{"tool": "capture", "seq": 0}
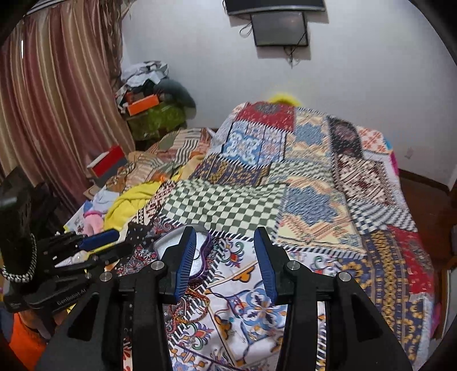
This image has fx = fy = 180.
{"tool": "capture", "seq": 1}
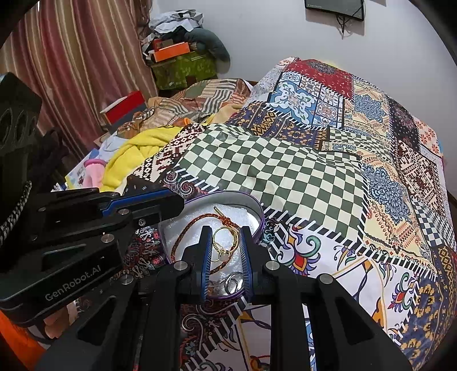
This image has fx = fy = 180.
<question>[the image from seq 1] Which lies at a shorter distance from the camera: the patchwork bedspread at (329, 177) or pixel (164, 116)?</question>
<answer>Looks like the patchwork bedspread at (329, 177).</answer>
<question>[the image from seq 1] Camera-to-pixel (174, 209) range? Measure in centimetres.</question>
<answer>About 12.7 cm.</answer>
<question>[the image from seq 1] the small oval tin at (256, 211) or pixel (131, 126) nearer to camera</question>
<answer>It's the small oval tin at (256, 211).</answer>
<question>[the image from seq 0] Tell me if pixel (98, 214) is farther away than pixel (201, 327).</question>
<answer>yes</answer>
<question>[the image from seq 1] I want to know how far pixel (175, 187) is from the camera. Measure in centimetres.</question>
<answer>Roughly 21.0 cm.</answer>
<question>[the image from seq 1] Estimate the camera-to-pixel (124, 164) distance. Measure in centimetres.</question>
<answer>35.8 cm.</answer>
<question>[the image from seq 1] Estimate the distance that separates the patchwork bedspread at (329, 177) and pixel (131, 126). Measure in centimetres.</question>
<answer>About 76.8 cm, straight-line.</answer>
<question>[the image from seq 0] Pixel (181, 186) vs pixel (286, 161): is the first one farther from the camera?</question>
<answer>no</answer>
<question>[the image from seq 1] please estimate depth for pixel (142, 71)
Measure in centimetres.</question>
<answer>The camera is 124.0 cm from pixel (142, 71).</answer>
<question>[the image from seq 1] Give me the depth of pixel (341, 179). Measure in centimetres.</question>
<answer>Approximately 17.6 cm.</answer>
